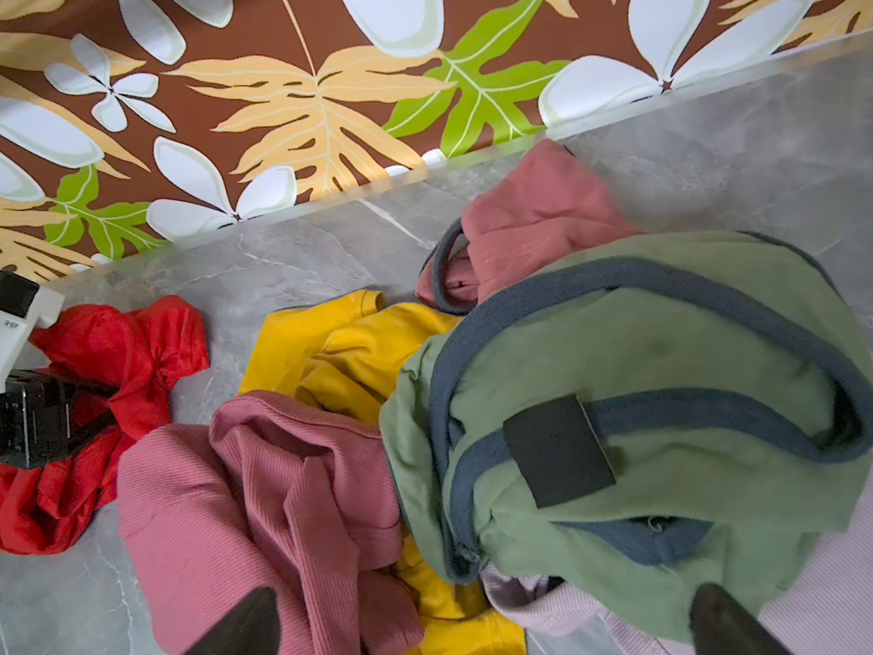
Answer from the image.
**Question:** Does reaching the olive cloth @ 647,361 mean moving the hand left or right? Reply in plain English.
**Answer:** Right.

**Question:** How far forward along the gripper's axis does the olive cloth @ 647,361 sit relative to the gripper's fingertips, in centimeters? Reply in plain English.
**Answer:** That'd be 11.5 cm.

